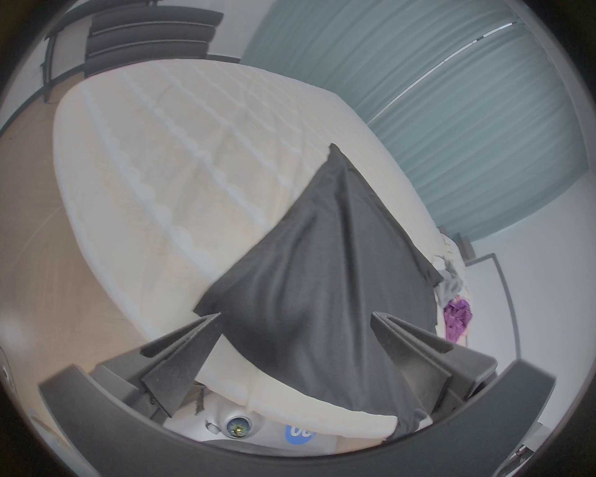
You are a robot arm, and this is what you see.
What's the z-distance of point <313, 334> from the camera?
15.2 centimeters

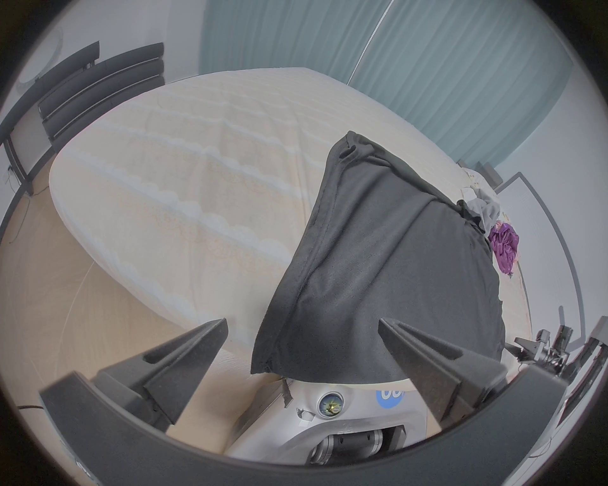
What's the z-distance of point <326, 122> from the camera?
31.4 centimeters

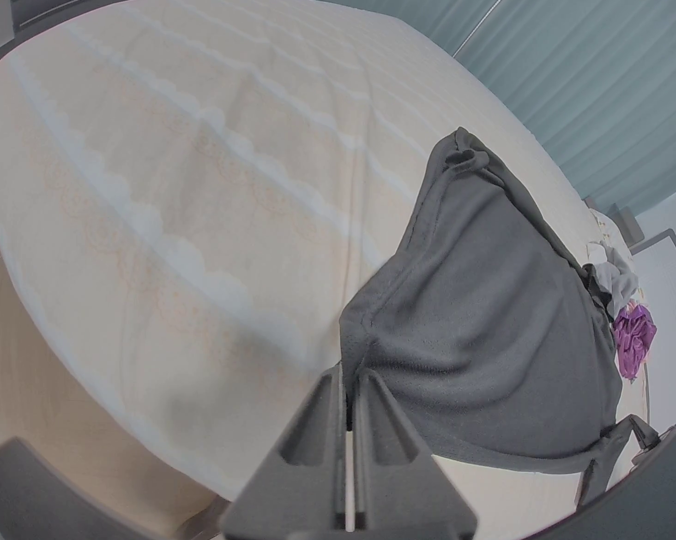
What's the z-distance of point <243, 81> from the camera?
16.0 centimeters

